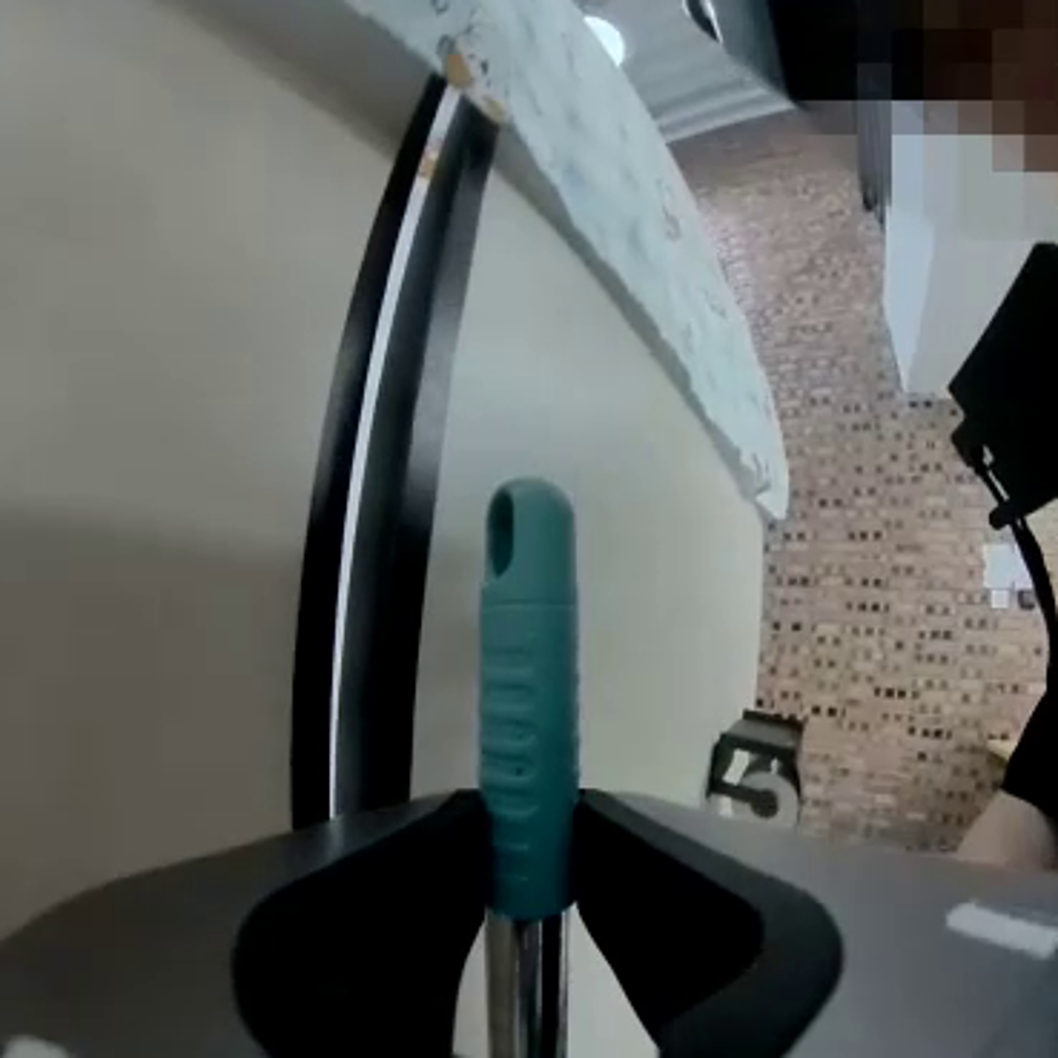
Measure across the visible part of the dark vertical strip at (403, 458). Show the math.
Physical size ~ 2.5 cm
Endpoints: (367, 453), (438, 463)
Size in pixels = sqrt((438 - 367)**2 + (463 - 453)**2) = 72 px
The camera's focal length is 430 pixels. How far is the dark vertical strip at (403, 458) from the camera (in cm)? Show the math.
Depth = focal length * physical size / size in pixels = 430 * 2.5 / 72 = 14.9 cm
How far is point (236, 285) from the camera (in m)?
0.105
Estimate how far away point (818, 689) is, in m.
1.910
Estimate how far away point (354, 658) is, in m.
0.136
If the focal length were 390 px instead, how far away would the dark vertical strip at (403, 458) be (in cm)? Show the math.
Depth = focal length * physical size / size in pixels = 390 * 2.5 / 72 = 13.5 cm
